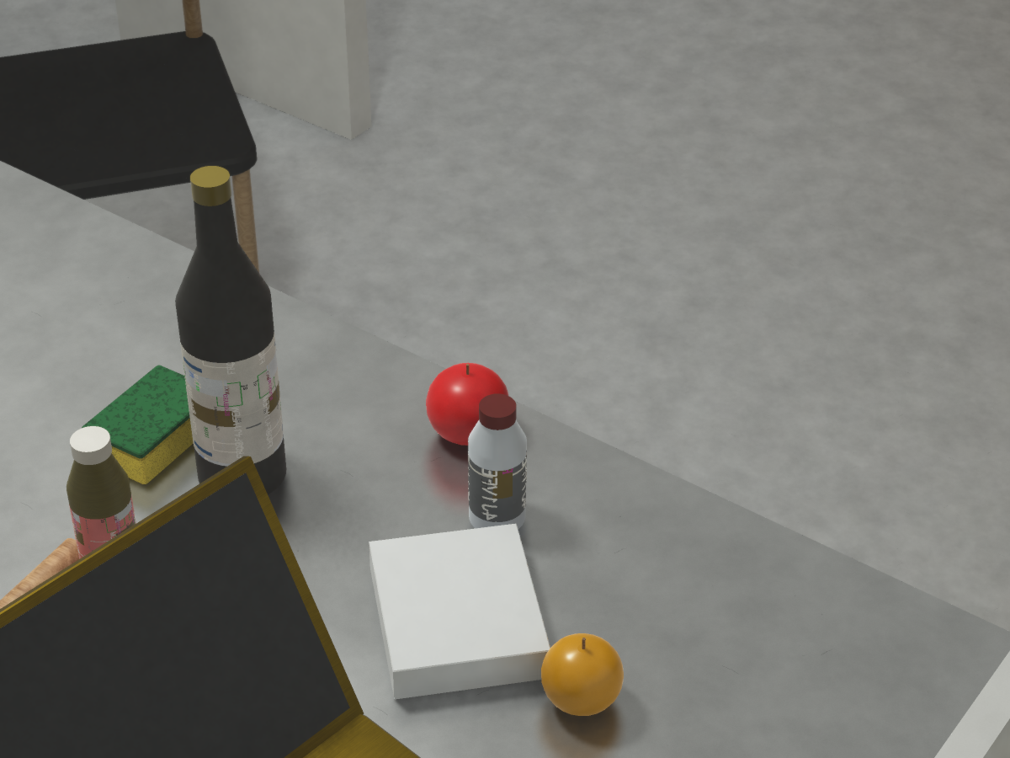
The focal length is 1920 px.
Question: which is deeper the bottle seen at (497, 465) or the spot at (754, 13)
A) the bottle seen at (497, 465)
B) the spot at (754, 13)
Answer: B)

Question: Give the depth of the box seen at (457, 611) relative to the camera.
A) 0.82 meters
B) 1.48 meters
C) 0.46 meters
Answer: B)

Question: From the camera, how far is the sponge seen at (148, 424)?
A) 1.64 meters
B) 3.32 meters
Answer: A)

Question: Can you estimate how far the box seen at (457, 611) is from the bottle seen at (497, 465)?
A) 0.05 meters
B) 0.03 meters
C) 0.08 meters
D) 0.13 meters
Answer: D)

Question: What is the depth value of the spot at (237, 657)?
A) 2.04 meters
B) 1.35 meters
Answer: B)

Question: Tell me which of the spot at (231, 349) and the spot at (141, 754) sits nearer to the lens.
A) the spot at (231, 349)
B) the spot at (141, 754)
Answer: B)

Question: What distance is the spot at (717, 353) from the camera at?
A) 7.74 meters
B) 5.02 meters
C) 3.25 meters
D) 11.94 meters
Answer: C)

